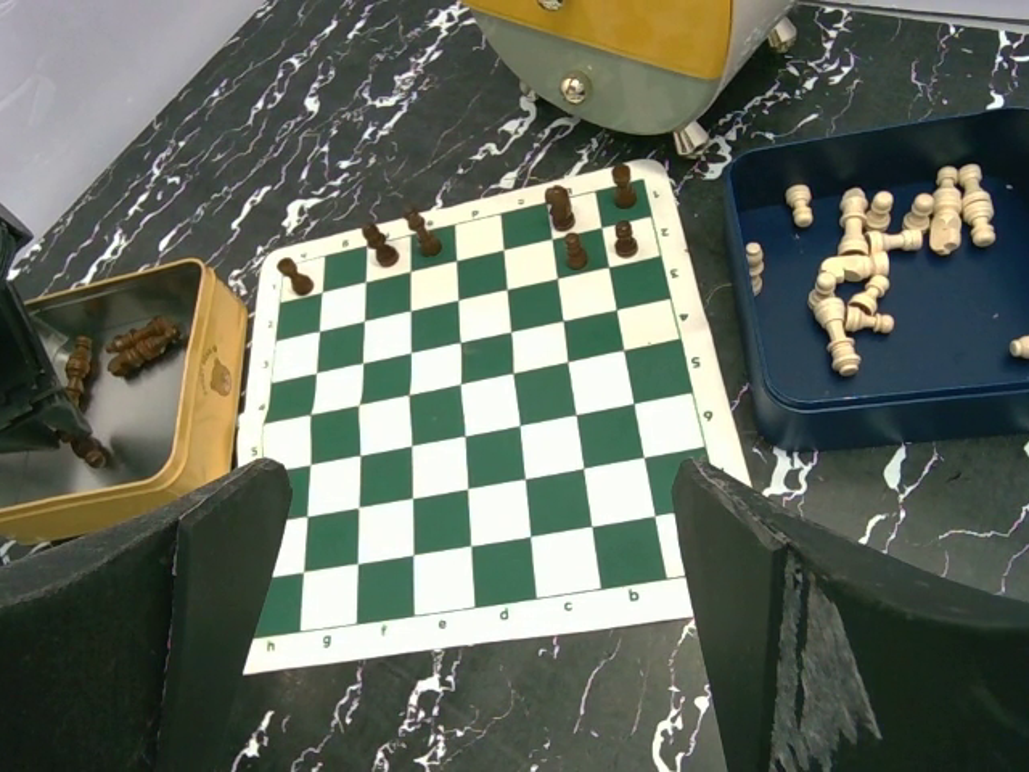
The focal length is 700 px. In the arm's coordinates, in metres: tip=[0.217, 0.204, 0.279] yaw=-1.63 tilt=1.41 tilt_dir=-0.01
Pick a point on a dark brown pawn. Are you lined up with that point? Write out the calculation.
Dark brown pawn: pixel (627, 248)
Where the gripper would land if lowered vertically: (626, 666)
Gap right in the image: about 0.027 m
Gap up in the image: about 0.273 m
Image right, in the arm's axes = (cos(yaw), sin(yaw)) = (cos(-1.63), sin(-1.63)) = (-0.059, -0.998)
Image up, in the arm's axes = (-sin(yaw), cos(yaw)) = (0.998, -0.059)
Move = gap right * image right + gap up * image up = 0.027 * (-0.059, -0.998) + 0.273 * (0.998, -0.059) = (0.271, -0.043) m
Goal = tip + move = (0.217, 0.204) + (0.271, -0.043) = (0.488, 0.161) m
Length of the move = sqrt(0.271^2 + (-0.043)^2) = 0.274 m
Lined up (within 0.02 m)? 0.274 >= 0.02, so no
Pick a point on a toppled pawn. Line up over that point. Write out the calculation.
Toppled pawn: pixel (299, 282)
Where the gripper would land if lowered vertically: (626, 666)
Gap right in the image: about -0.227 m
Gap up in the image: about 0.291 m
Image right, in the arm's axes = (cos(yaw), sin(yaw)) = (cos(-1.63), sin(-1.63)) = (-0.059, -0.998)
Image up, in the arm's axes = (-sin(yaw), cos(yaw)) = (0.998, -0.059)
Move = gap right * image right + gap up * image up = -0.227 * (-0.059, -0.998) + 0.291 * (0.998, -0.059) = (0.304, 0.209) m
Goal = tip + move = (0.217, 0.204) + (0.304, 0.209) = (0.521, 0.413) m
Length of the move = sqrt(0.304^2 + 0.209^2) = 0.369 m
Already lined up (within 0.02 m)? 0.369 >= 0.02, so no
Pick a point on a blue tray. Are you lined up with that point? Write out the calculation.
Blue tray: pixel (968, 393)
Where the gripper would land if lowered vertically: (626, 666)
Gap right in the image: about 0.185 m
Gap up in the image: about 0.110 m
Image right, in the arm's axes = (cos(yaw), sin(yaw)) = (cos(-1.63), sin(-1.63)) = (-0.059, -0.998)
Image up, in the arm's axes = (-sin(yaw), cos(yaw)) = (0.998, -0.059)
Move = gap right * image right + gap up * image up = 0.185 * (-0.059, -0.998) + 0.110 * (0.998, -0.059) = (0.099, -0.191) m
Goal = tip + move = (0.217, 0.204) + (0.099, -0.191) = (0.316, 0.013) m
Length of the move = sqrt(0.099^2 + (-0.191)^2) = 0.215 m
Lined up (within 0.02 m)? 0.215 >= 0.02, so no
